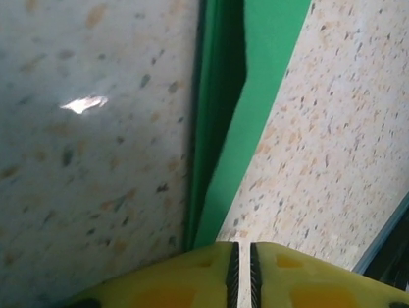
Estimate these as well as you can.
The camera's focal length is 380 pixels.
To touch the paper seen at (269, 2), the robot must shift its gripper 5 millimetres right, 59 millimetres up and 12 millimetres forward.
